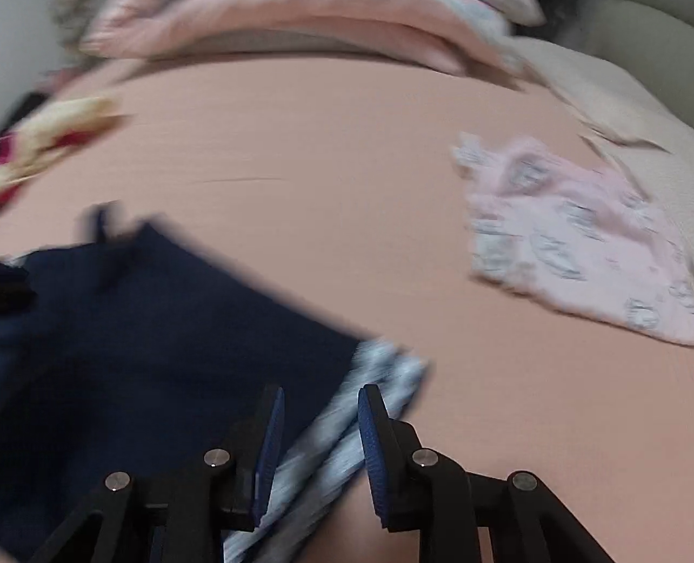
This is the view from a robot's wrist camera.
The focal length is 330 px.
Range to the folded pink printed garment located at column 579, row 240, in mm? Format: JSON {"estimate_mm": 221}
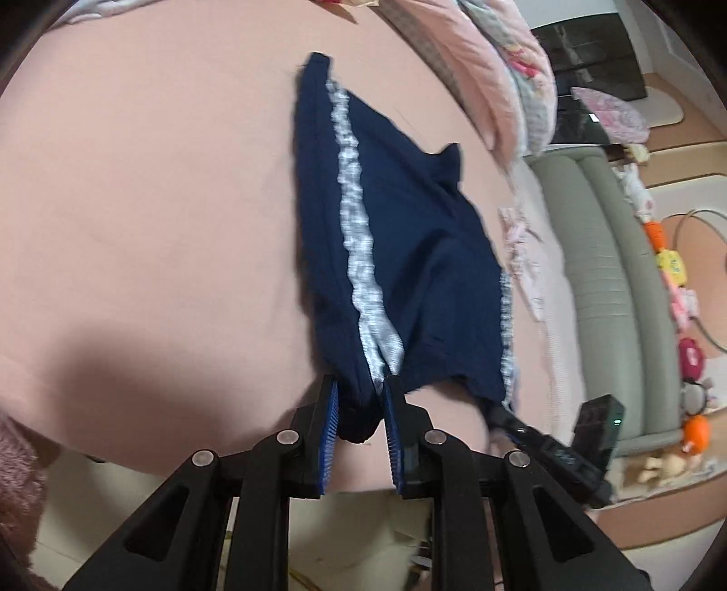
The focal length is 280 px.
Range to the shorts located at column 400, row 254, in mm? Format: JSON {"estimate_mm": 200}
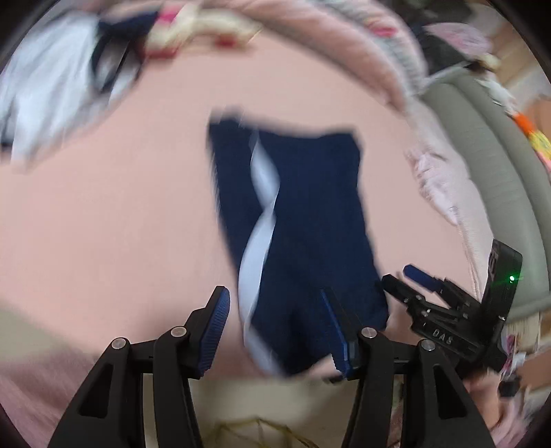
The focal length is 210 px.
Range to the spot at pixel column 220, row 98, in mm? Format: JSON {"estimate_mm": 252}
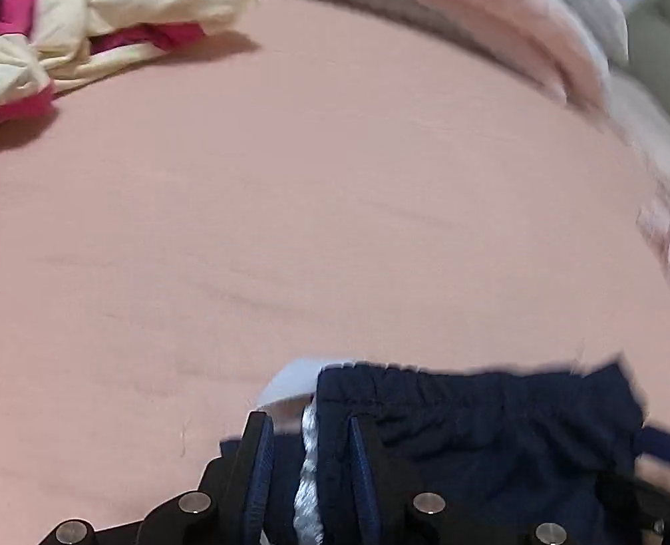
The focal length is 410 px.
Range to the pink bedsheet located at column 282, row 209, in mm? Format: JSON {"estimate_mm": 207}
